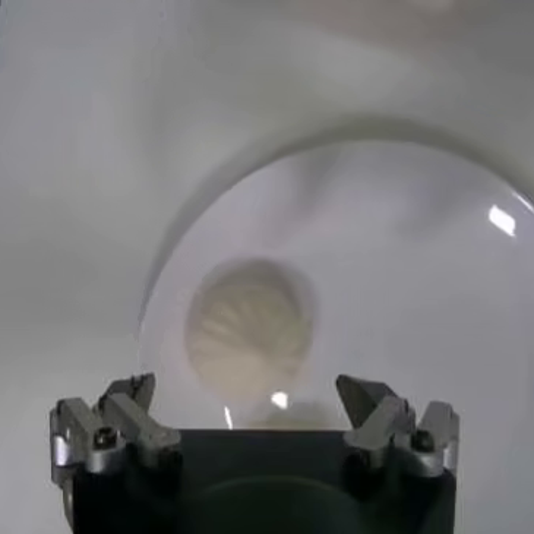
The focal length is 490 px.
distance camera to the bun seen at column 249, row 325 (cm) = 34
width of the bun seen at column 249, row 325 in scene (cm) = 9
